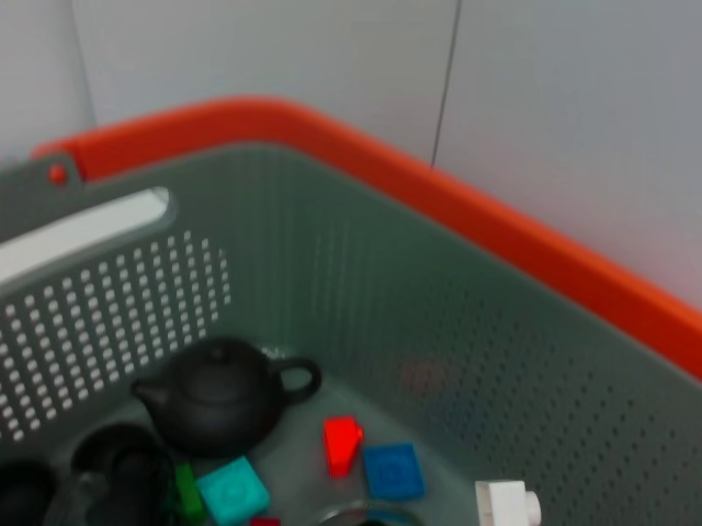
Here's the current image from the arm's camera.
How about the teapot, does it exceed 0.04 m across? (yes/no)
Yes.
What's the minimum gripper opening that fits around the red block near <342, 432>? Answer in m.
0.020 m.
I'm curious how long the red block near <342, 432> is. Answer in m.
0.034 m.
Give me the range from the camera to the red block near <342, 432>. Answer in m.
0.410 m.
